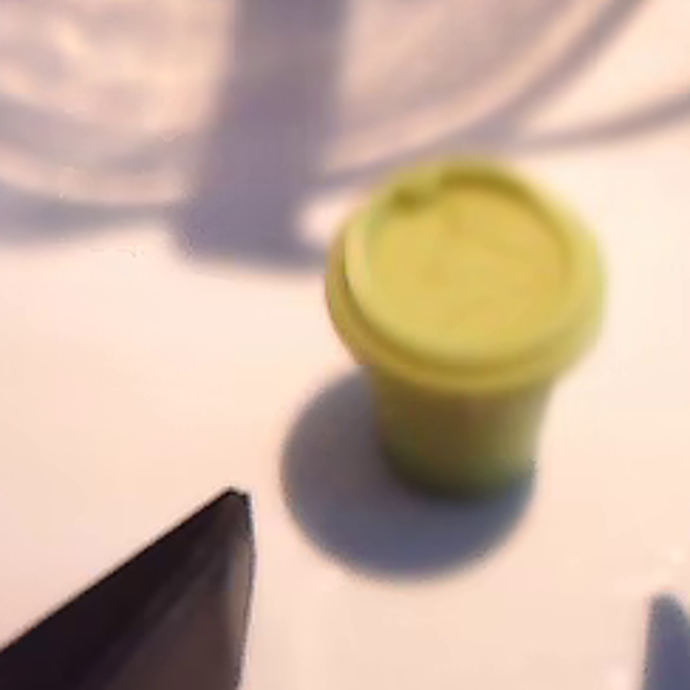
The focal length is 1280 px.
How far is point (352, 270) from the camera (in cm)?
13.3
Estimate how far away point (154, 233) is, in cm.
17.9
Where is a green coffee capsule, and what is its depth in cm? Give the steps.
Location: (468, 320)
Edge pixels: (330, 261), (564, 375)
Apparent span = √((564 - 330)² + (375 - 261)²) = 260 px
Actual span ≈ 2.8 cm
Depth = focal length · actual span / apparent span = 1280 · 2.8 / 260 = 13.8 cm
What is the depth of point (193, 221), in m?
0.181
